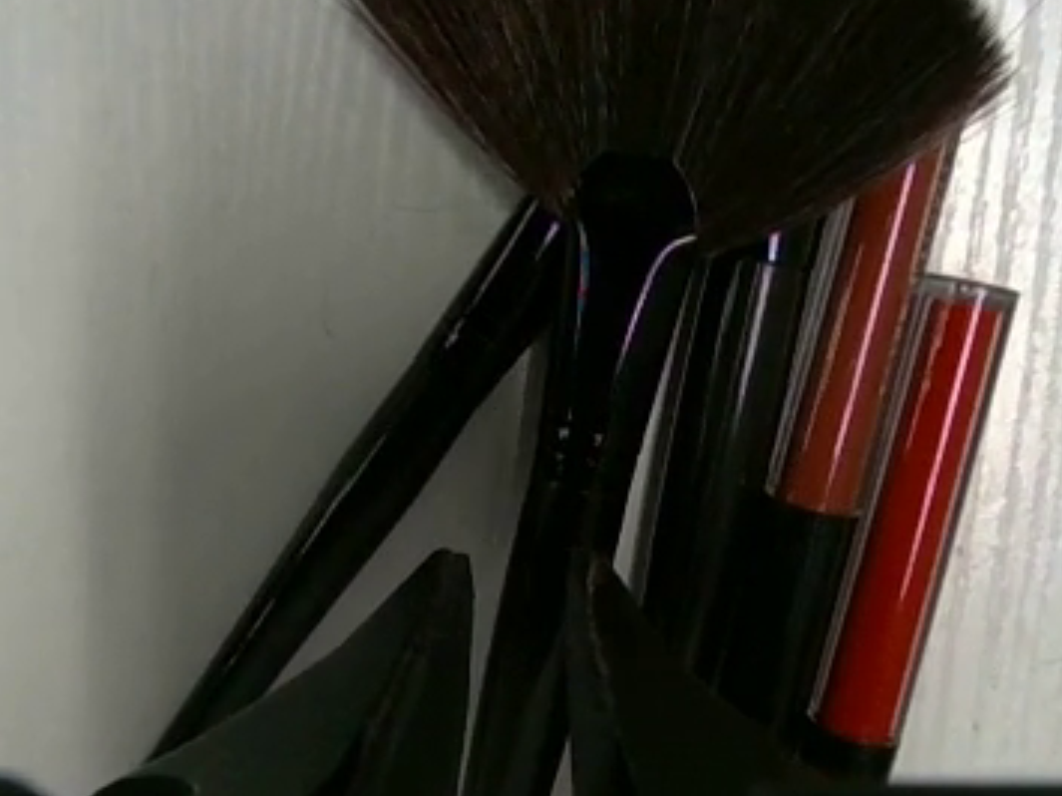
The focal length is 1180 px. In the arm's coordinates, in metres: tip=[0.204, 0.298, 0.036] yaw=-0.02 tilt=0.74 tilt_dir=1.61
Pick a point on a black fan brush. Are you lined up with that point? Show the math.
Black fan brush: at (671, 16)
Going straight down, the gripper lands at: (527, 551)
Offset right in the picture: about 0.018 m
Offset up in the picture: about 0.068 m
Picture right, in the arm's axes = (cos(yaw), sin(yaw)) = (cos(-0.02), sin(-0.02)) = (1.000, -0.020)
Picture up, in the arm's axes = (-sin(yaw), cos(yaw)) = (0.020, 1.000)
Move = offset right * picture right + offset up * picture up = 0.018 * (1.000, -0.020) + 0.068 * (0.020, 1.000) = (0.019, 0.068) m
New position = tip + move = (0.204, 0.298) + (0.019, 0.068) = (0.223, 0.366) m
Length of the move = sqrt(0.019^2 + 0.068^2) = 0.071 m
Lined up (within 0.02 m)? 0.071 >= 0.02, so no
